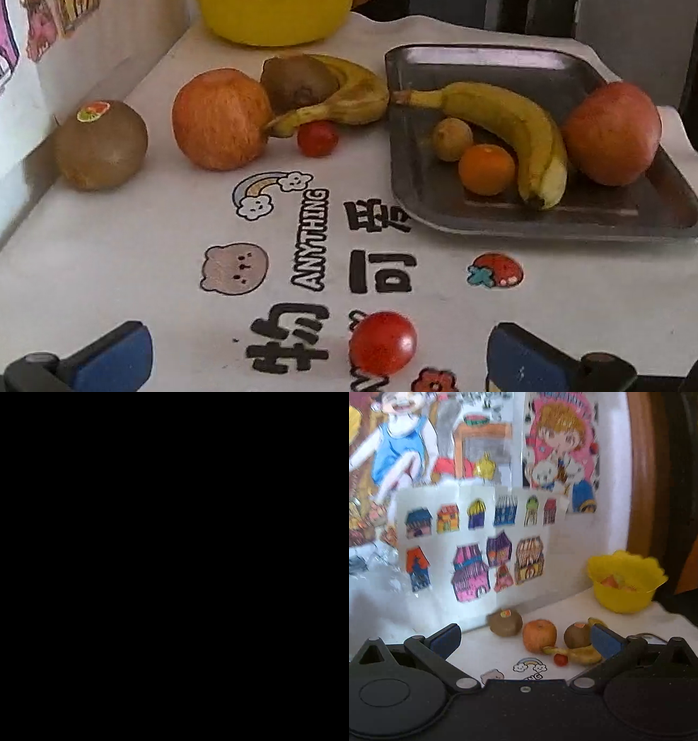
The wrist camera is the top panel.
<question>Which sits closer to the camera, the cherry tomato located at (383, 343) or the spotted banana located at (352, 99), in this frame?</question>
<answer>cherry tomato</answer>
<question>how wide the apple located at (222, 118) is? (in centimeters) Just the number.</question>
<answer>6.1</answer>
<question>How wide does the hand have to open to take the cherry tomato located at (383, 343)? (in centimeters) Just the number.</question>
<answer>2.6</answer>
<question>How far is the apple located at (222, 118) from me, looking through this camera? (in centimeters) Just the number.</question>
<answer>29.8</answer>
